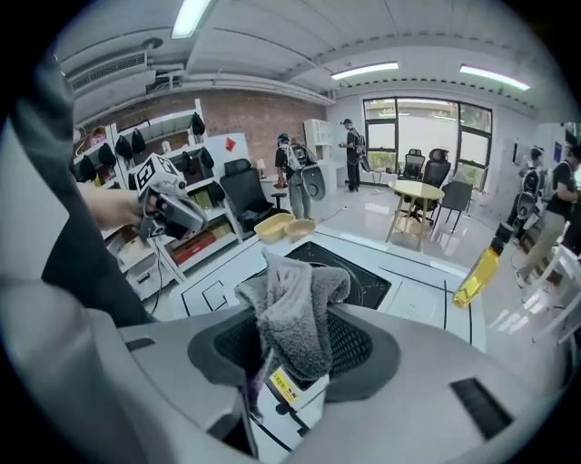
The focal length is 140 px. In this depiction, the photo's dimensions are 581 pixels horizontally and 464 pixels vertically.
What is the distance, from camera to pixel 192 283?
40.1 centimetres

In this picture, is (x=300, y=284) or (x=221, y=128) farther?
(x=221, y=128)

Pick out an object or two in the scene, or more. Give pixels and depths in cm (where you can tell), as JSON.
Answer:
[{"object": "bottle", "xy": [477, 268]}, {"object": "cloth", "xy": [296, 313], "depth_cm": 7.2}]

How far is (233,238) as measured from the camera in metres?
2.035

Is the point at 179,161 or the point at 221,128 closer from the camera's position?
the point at 179,161

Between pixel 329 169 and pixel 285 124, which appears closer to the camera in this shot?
pixel 285 124

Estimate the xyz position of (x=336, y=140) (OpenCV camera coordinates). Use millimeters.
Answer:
(1396, -3070, 3816)

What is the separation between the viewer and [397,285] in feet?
0.677

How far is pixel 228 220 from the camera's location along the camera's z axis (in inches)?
81.33

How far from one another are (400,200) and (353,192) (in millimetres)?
2370

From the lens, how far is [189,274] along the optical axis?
1.625 meters

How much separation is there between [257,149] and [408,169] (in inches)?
145.29

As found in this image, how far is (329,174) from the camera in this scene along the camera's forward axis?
3.457 m

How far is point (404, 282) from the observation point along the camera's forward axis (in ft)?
0.938

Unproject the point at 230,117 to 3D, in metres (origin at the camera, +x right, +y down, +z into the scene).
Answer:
(-1.142, -2.139, 1.913)

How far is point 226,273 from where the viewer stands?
0.427 m

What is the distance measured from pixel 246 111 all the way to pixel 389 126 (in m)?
3.785

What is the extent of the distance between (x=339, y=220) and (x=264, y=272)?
2.218 metres
